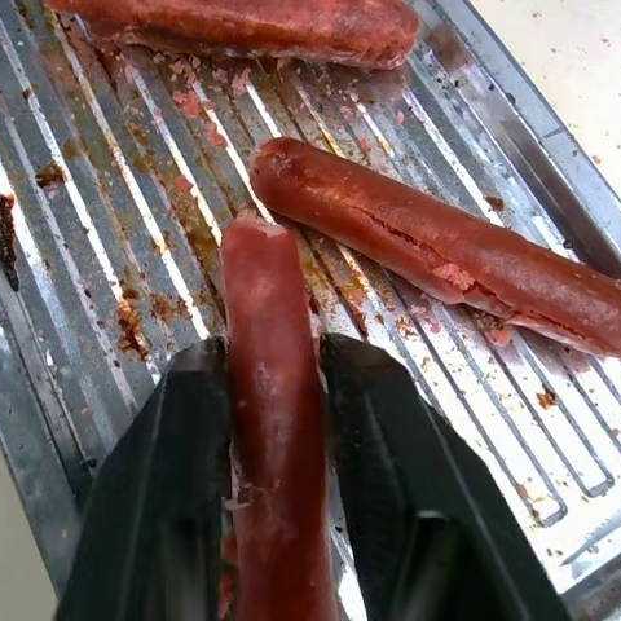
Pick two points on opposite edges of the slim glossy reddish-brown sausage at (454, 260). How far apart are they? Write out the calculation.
Real size ≈ 1.8 cm
Endpoints: (439, 297), (474, 217)
Apparent size = sqrt((474 - 439)^2 + (297 - 217)^2) = 87 px
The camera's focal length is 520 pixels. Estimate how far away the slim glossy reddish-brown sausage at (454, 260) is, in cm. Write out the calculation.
Depth = focal length * real size / apparent size = 520 * 1.8 / 87 = 10.8 cm
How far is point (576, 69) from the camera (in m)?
0.152
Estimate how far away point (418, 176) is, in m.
0.127
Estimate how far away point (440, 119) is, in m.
0.132
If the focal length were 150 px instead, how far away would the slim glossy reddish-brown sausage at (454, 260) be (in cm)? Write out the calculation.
Depth = focal length * real size / apparent size = 150 * 1.8 / 87 = 3.1 cm
